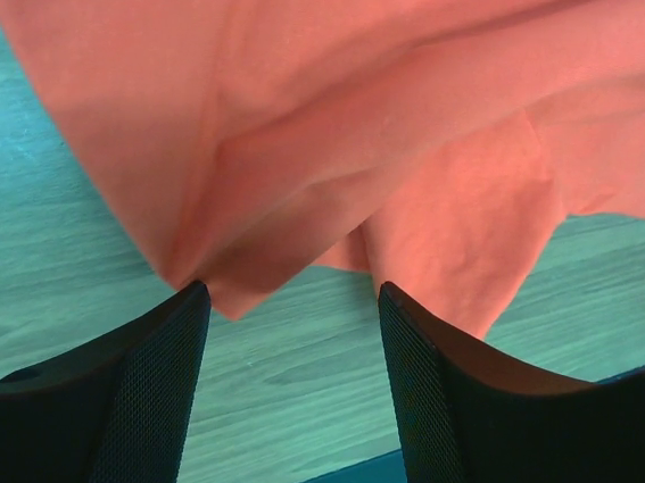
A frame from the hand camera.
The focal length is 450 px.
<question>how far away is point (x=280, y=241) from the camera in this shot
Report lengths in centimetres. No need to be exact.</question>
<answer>14</answer>
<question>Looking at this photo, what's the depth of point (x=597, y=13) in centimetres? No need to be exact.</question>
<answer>14</answer>
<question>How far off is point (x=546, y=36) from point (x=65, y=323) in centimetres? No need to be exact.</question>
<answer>19</answer>
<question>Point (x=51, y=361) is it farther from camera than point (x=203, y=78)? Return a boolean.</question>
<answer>False</answer>
